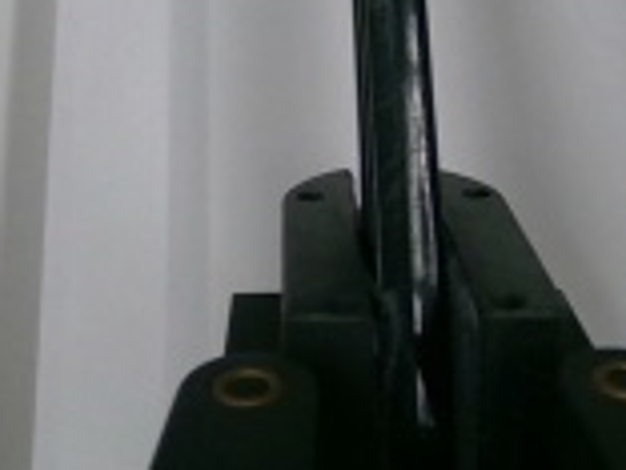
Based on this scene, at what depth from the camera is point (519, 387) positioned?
7.6 cm

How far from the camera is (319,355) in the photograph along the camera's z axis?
7.6cm

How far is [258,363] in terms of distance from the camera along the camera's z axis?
0.074 m

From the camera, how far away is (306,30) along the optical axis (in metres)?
0.144

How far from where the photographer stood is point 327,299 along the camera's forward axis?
79 mm

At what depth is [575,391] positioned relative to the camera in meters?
0.070

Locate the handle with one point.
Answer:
(395, 62)

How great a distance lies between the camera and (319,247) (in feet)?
0.291

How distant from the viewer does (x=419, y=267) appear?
0.086 metres
